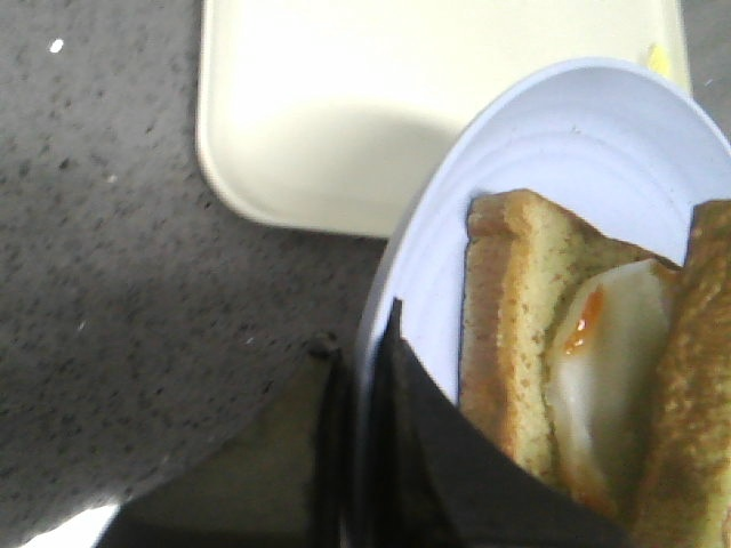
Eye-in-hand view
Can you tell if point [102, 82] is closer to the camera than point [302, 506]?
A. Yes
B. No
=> B
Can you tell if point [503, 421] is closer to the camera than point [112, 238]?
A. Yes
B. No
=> A
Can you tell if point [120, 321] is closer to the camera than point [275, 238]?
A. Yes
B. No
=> A
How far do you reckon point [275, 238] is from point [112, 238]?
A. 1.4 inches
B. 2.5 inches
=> B
